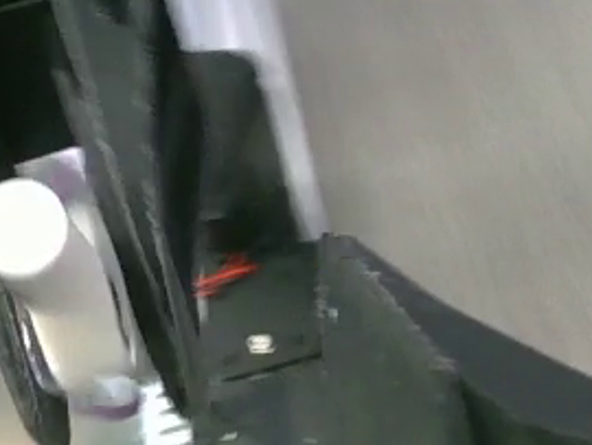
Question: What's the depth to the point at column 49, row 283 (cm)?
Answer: 13.6 cm.

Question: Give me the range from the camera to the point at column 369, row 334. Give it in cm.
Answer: 11.9 cm.

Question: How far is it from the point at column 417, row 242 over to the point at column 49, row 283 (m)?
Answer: 0.373 m.

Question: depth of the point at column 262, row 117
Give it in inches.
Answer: 16.9 in.

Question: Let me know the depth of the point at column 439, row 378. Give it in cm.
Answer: 9.1 cm.

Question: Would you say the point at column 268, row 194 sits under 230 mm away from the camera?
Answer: No.

